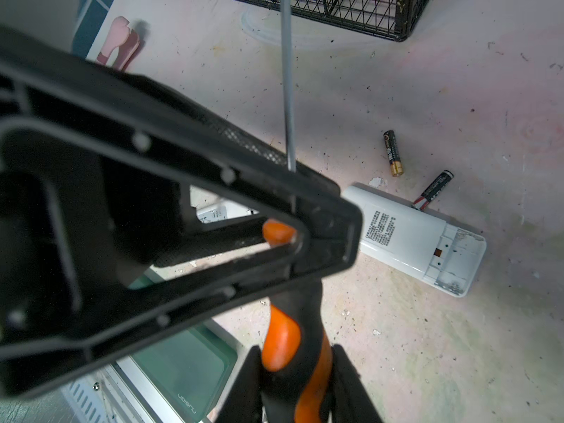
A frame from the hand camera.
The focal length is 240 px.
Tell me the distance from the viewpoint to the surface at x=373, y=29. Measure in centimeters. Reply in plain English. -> Looks like 26.9 centimeters.
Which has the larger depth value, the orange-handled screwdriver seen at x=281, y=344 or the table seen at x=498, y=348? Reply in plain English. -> the table
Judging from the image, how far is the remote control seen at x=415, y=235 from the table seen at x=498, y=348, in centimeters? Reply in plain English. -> roughly 10.7 centimeters
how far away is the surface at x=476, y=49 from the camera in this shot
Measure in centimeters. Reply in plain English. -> Roughly 23.0 centimeters from the viewpoint.
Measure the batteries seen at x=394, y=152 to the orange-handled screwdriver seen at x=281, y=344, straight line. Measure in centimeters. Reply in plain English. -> It's about 21.7 centimeters.
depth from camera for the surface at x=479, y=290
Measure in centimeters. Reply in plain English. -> Roughly 19.5 centimeters from the viewpoint.
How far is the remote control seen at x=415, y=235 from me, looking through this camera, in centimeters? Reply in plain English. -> Approximately 20.5 centimeters.
